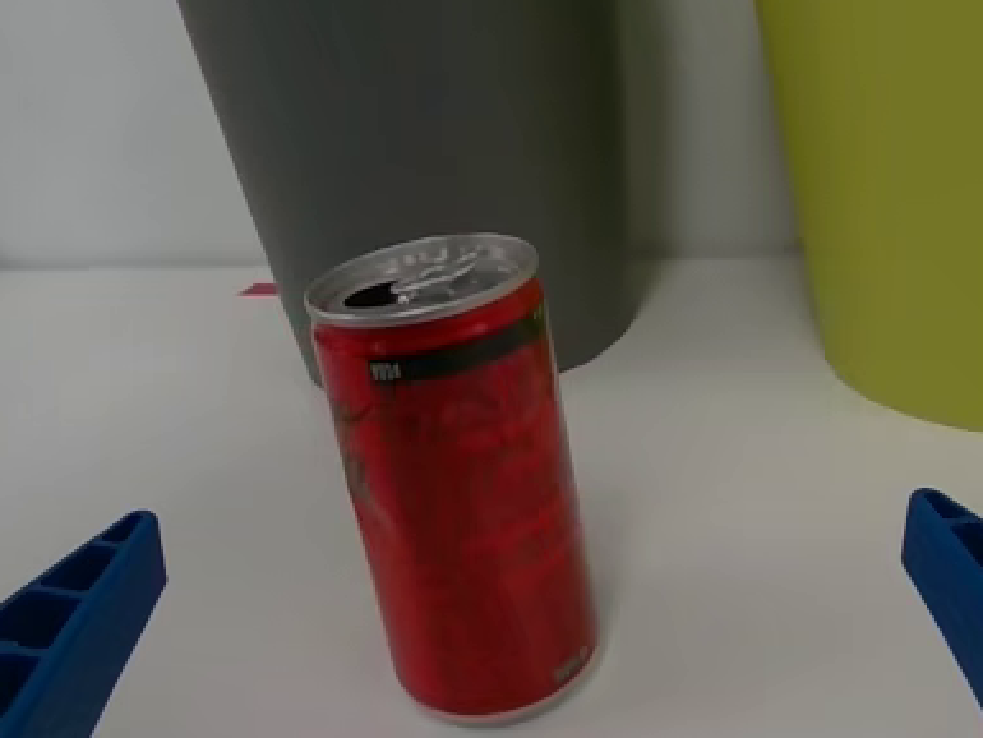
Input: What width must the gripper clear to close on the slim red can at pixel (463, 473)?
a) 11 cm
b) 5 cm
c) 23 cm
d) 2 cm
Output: b
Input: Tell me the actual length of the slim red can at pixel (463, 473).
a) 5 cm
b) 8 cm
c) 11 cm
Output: c
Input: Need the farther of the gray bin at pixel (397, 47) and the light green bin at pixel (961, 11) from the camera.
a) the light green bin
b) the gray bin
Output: b
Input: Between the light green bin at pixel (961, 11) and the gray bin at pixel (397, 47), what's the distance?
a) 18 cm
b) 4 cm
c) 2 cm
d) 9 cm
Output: a
